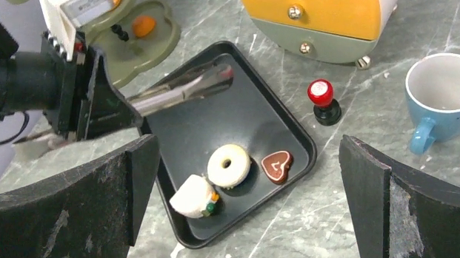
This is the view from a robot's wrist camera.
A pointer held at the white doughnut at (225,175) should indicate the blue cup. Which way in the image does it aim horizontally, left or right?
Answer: right
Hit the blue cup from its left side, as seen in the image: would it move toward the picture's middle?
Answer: no
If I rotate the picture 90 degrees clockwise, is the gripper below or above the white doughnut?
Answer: below
